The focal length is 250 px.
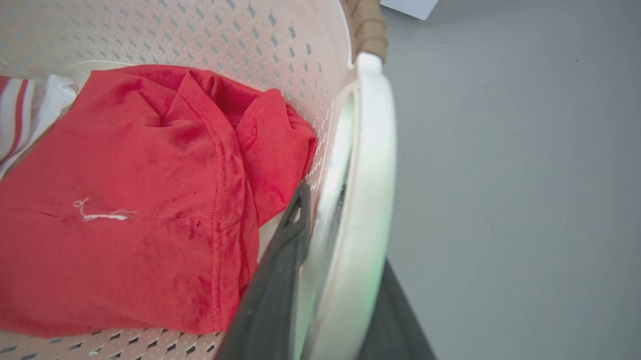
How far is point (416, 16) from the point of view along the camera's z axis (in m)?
0.470
